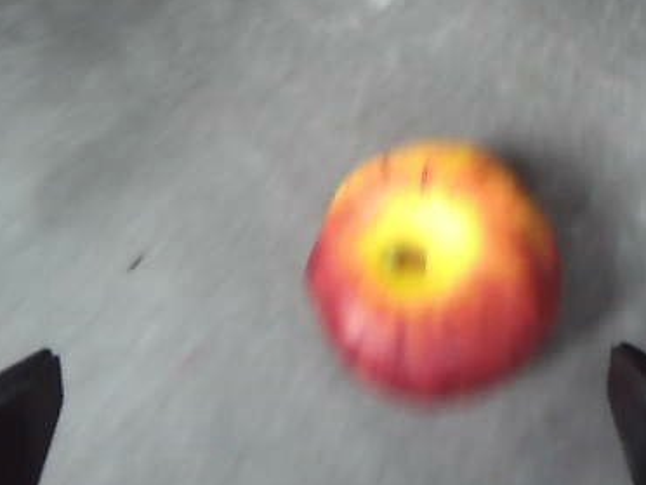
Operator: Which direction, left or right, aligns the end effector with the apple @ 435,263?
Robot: right
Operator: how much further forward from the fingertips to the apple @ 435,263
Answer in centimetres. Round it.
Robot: 8
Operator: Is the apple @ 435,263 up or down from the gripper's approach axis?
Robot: down
